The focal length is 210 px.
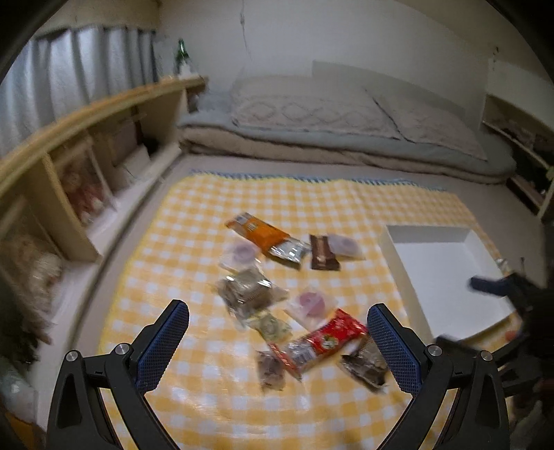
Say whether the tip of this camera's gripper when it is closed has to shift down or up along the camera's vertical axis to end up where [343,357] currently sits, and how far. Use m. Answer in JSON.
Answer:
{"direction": "down", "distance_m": 0.147}

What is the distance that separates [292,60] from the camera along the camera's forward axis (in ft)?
2.75

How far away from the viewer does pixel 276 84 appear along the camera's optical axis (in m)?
0.80

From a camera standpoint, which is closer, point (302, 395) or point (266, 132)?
point (302, 395)

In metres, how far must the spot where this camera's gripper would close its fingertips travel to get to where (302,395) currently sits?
0.24

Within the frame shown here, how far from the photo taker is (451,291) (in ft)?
1.13

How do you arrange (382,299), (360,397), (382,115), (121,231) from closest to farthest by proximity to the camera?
1. (360,397)
2. (382,299)
3. (121,231)
4. (382,115)

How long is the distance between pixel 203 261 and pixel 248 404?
0.29 meters

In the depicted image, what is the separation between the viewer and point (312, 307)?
370 millimetres

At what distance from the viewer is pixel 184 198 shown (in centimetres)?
58.9

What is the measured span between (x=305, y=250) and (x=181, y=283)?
264 mm

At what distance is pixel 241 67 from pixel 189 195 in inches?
31.96

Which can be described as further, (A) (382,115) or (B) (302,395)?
(A) (382,115)

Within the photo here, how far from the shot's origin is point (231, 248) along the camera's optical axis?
471 mm

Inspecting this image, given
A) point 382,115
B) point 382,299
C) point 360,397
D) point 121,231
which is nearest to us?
point 360,397

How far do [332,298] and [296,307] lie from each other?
0.07 m

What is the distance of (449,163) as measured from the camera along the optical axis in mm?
643

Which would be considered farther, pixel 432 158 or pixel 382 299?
pixel 432 158

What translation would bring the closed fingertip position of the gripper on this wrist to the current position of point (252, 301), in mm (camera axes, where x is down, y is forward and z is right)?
(74, 234, -41)

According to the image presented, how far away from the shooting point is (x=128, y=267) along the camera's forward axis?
0.41m

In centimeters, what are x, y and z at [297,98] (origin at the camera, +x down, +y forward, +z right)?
(-54.2, 73.6, 8.0)

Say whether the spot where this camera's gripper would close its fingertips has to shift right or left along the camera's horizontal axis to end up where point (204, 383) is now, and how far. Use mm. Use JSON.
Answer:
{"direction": "left", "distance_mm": 108}

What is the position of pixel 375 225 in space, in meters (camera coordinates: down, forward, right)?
(-0.030, 0.499, 0.241)

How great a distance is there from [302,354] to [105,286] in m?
0.43

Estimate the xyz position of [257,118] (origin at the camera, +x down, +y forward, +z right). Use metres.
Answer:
(-0.446, 0.739, -0.072)

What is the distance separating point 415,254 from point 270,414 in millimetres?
432

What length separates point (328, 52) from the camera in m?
0.78
